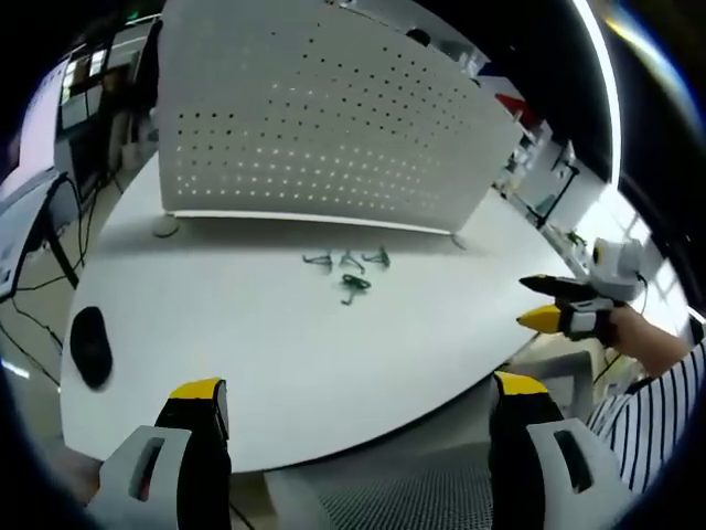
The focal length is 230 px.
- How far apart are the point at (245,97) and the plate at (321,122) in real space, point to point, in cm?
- 12.2 cm
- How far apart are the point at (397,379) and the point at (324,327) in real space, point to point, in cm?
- 11.7 cm
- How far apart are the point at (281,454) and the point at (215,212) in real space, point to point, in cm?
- 37.4 cm
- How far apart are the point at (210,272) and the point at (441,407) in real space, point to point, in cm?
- 37.5 cm
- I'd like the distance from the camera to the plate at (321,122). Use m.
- 0.297 m
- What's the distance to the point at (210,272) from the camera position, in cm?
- 28.0 cm
